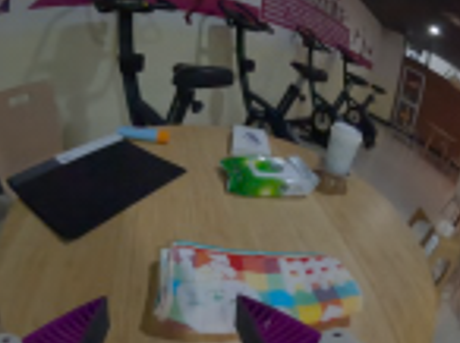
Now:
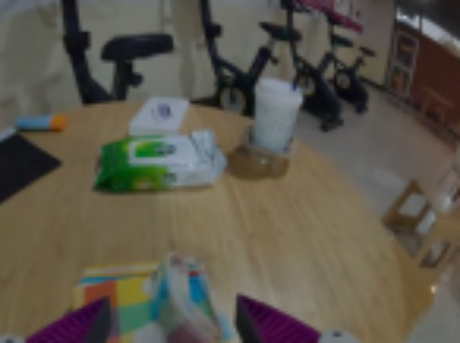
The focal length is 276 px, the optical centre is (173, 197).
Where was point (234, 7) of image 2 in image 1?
[261, 43]
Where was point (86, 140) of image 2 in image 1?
[195, 154]
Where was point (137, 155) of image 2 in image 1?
[257, 169]
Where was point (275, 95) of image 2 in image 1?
[345, 134]
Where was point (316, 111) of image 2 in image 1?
hidden
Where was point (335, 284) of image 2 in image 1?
[393, 260]
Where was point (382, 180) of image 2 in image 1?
hidden
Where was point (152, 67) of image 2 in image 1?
hidden
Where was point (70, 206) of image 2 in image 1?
[214, 203]
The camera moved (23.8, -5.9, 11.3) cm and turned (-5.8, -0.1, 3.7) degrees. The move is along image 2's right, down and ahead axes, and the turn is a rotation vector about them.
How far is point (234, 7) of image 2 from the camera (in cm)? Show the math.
Match in image 1: (261, 43)
Lens distortion: too large to triangulate
Estimated depth ≈ 228.0 cm
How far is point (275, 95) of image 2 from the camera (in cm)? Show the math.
Match in image 1: (345, 134)
Lens distortion: too large to triangulate
Estimated depth ≈ 42.8 cm
